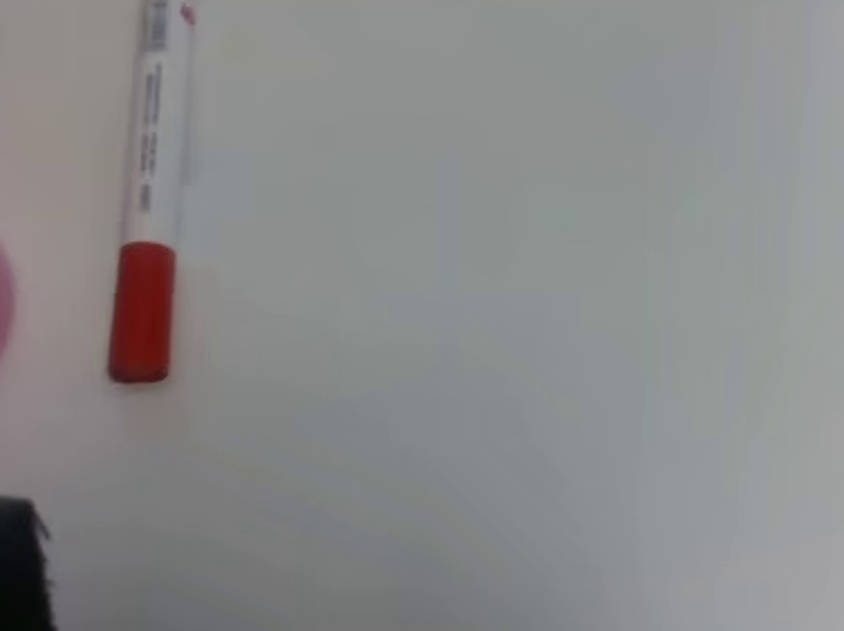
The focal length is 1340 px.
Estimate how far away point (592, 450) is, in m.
0.36
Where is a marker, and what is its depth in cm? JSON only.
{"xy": [151, 168], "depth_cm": 39.1}
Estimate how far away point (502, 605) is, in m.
0.34
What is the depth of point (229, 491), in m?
0.36
